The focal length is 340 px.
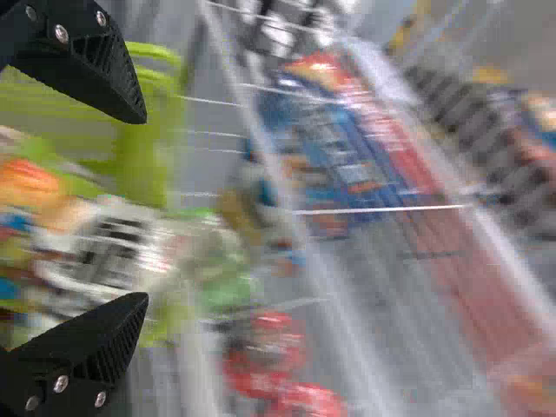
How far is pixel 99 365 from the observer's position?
0.110m
